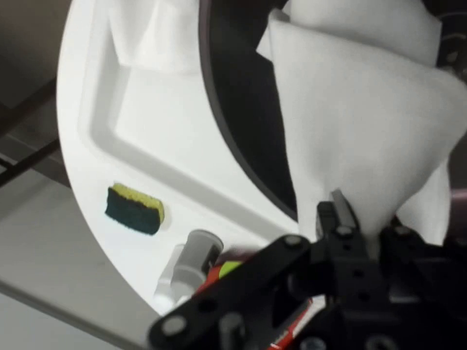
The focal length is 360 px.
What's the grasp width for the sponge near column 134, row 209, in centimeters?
7
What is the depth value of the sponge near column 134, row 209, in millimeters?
411
